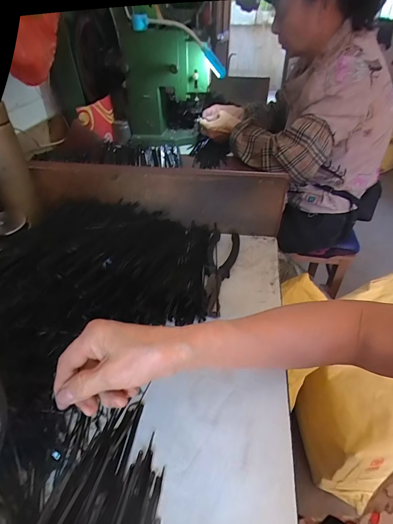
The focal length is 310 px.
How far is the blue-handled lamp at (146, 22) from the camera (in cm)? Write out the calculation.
Opposite edges: (130, 16), (225, 70)
True size ≈ 27.5 cm
Size in pixels = sqrt((225 - 130)^2 + (70 - 16)^2) = 109 px
Distance = focal length * true size / size in pixels = 310 * 27.5 / 109 = 78.2 cm
